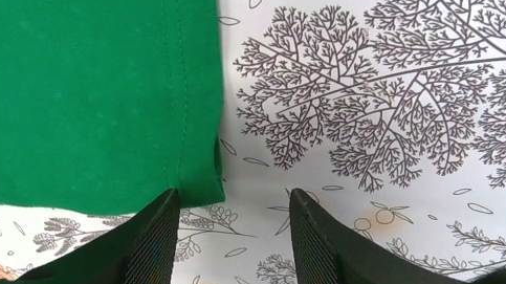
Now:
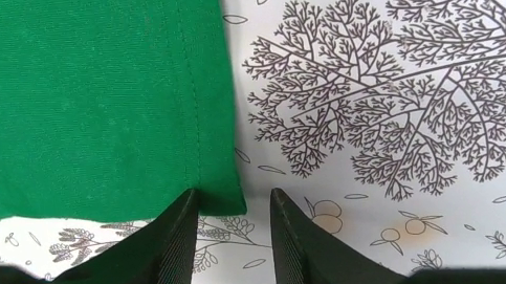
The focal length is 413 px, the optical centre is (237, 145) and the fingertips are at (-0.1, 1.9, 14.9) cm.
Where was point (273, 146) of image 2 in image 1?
[258, 139]
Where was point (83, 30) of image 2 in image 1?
[82, 25]
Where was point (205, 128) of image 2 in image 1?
[193, 122]
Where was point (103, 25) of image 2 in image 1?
[103, 21]
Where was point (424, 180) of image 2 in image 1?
[394, 173]
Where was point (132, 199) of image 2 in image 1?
[119, 190]
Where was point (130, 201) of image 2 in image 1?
[116, 192]
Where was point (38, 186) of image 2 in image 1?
[26, 174]
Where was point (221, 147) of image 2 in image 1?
[205, 141]
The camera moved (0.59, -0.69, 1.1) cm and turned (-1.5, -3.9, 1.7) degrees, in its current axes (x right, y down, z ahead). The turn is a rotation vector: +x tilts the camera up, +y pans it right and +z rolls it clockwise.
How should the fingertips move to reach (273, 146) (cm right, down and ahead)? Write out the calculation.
Match in image 1: (258, 139)
Lens distortion: small
With the camera's turn undone = (258, 139) rotated by (1.5, 3.9, -1.7) degrees = (286, 127)
Shift in y = 127 − 146 = -19 px
Pixels from centre = 127 − 145 = -18 px
Depth = (focal length × move down − pixels from centre × move ahead) ÷ shift = (413 × (-0.69) − (-18) × 1.1) ÷ (-19) = (-284.97 − (-19.8)) ÷ (-19) = -265.17 ÷ (-19) = 14.0 cm
Right of the camera = (x − centre x) × depth ÷ focal length = (273 − 237) × 14.0 ÷ 413 = 1.2 cm
Down from the camera = (y − centre y) × depth ÷ focal length = (146 − 145) × 14.0 ÷ 413 = 0.0 cm
From the fingertips = (right, down, depth) − fingertips = (1.2, 0.0, 14.0) − (-0.1, 1.9, 14.9) = (1.3, -1.9, -0.9) cm
Between the fingers? no
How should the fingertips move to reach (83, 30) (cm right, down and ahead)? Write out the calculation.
Match in image 1: (82, 25)
Lens distortion: small
With the camera's turn undone = (82, 25) rotated by (1.5, 3.9, -1.7) degrees = (109, 20)
Shift in x = 109 − 83 = 26 px
Pixels from centre = 109 − 237 = -128 px
Depth = (focal length × move right − pixels from centre × move ahead) ÷ shift = (413 × 0.59 − (-128) × 1.1) ÷ 26 = (243.67 − (-140.8)) ÷ 26 = 384.47 ÷ 26 = 14.8 cm
Right of the camera = (x − centre x) × depth ÷ focal length = (83 − 237) × 14.8 ÷ 413 = -5.5 cm
Down from the camera = (y − centre y) × depth ÷ focal length = (30 − 145) × 14.8 ÷ 413 = -4.1 cm
From the fingertips = (right, down, depth) − fingertips = (-5.5, -4.1, 14.8) − (-0.1, 1.9, 14.9) = (-5.4, -6.0, -0.1) cm
Between the fingers? no
